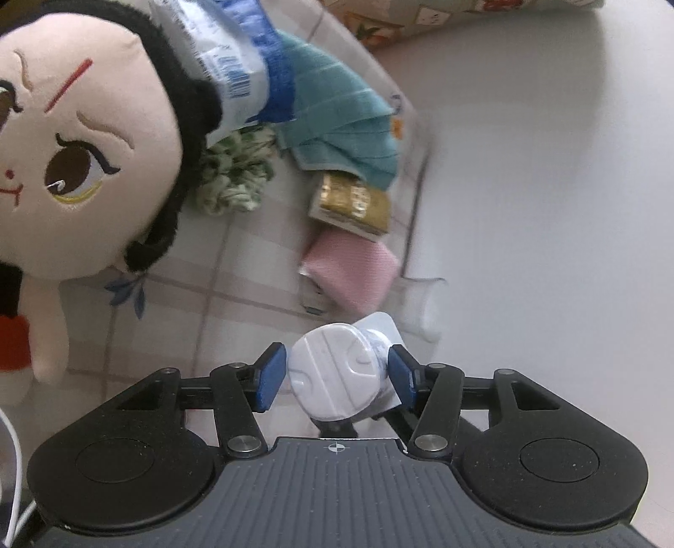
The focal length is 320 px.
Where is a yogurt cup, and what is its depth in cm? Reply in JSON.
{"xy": [337, 382], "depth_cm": 11.7}
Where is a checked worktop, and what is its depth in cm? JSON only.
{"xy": [236, 304], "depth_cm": 24.3}
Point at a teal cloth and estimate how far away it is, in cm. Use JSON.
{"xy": [337, 122], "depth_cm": 24.7}
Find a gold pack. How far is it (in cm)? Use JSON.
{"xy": [354, 200], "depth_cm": 27.1}
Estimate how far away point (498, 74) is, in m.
0.389
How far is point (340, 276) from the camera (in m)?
0.291
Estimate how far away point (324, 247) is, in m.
0.283
